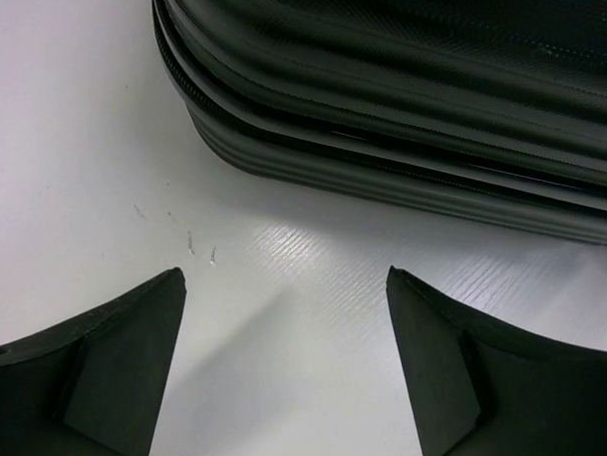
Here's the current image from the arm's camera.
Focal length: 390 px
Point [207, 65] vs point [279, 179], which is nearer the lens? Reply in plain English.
It's point [207, 65].
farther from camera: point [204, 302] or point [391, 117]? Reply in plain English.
Point [204, 302] is the more distant one.
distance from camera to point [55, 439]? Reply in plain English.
It's 0.072 m away.
